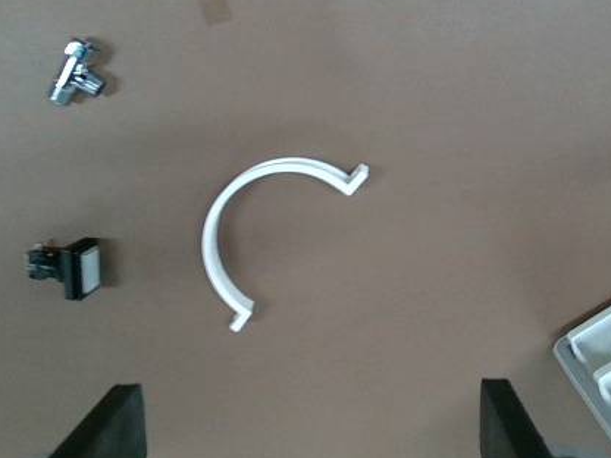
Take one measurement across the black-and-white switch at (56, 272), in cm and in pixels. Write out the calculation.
True size ≈ 6.6 cm
Edge pixels: (29, 276), (102, 266)
Apparent size = sqrt((102 - 29)^2 + (276 - 266)^2) = 74 px
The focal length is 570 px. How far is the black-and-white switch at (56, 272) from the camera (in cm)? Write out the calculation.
Distance = focal length * true size / apparent size = 570 * 6.6 / 74 = 50.8 cm
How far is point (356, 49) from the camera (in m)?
0.494
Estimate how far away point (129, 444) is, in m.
0.141
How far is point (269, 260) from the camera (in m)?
0.540
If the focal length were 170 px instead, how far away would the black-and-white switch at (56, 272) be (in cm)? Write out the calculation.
Distance = focal length * true size / apparent size = 170 * 6.6 / 74 = 15.2 cm
